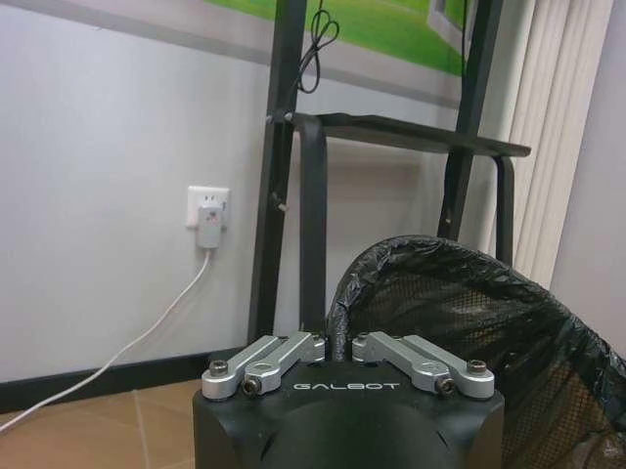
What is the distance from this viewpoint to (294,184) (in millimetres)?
864

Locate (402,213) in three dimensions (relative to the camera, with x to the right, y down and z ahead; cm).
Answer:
(23.9, -7.1, 105.0)

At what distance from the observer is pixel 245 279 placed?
2.842 ft

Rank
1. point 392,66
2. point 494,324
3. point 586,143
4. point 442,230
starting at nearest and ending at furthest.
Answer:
point 494,324
point 392,66
point 442,230
point 586,143

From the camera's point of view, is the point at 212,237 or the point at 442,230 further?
the point at 442,230

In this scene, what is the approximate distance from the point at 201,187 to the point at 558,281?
3.744 feet

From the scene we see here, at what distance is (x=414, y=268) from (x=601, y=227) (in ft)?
3.820

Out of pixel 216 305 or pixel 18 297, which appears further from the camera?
pixel 216 305

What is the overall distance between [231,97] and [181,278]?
0.384 meters

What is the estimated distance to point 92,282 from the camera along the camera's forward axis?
2.343ft

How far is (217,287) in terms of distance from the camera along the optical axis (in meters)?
0.839

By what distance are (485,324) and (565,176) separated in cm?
107.5

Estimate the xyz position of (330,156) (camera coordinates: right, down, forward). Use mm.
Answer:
(35, -193, 897)

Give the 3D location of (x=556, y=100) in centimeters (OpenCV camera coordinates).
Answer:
(65.4, -37.8, 102.9)

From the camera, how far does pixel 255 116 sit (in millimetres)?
793

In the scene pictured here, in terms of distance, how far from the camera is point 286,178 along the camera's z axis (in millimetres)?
699

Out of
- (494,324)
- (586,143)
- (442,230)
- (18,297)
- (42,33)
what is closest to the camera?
(494,324)

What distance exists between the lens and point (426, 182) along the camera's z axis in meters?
1.071

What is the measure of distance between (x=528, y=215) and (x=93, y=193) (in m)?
1.086

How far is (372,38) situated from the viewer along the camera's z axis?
879 millimetres

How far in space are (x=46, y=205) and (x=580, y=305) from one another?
1410 millimetres

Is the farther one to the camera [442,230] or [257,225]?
[442,230]

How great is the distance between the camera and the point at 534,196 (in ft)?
3.546
